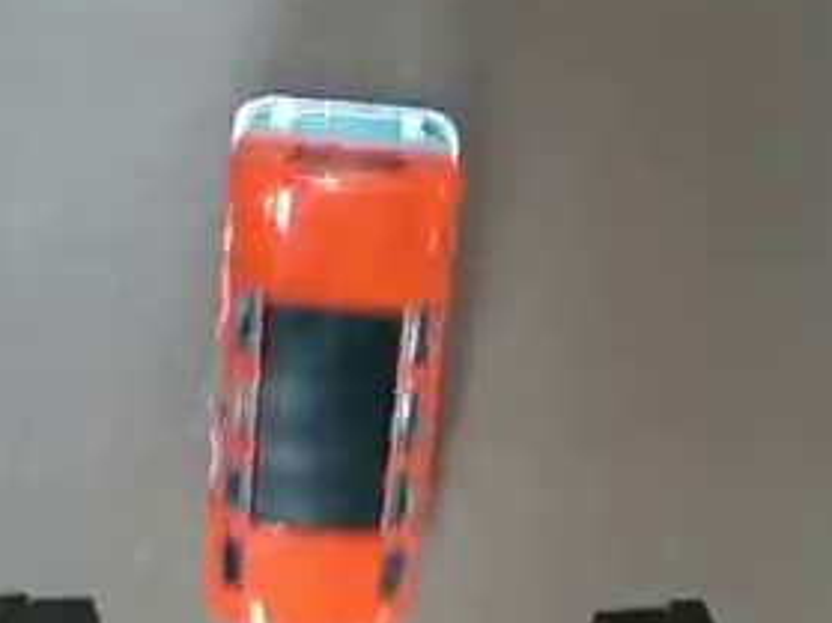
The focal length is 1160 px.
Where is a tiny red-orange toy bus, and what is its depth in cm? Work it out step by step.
Pixel: (344, 189)
Edge pixels: (218, 369), (441, 388)
Span in the image = √((441 − 218)² + (388 − 369)²) = 224 px
Actual span ≈ 4.8 cm
Distance from the camera = focal length × actual span ÷ span in the image = 1160 × 4.8 ÷ 224 = 24.9 cm
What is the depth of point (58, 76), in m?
0.266
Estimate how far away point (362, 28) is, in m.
0.267
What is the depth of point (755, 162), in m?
0.282
